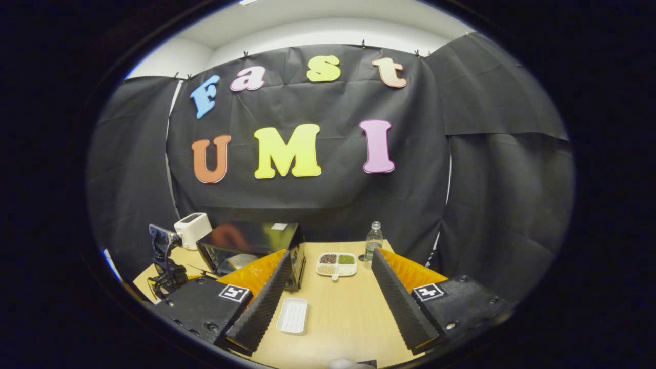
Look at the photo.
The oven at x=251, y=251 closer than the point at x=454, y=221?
Yes
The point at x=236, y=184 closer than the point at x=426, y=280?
No
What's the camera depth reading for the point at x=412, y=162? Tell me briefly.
I'd estimate 768 millimetres.
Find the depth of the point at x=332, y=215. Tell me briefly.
About 813 millimetres from the camera.
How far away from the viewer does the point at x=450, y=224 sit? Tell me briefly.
It's about 734 millimetres away.
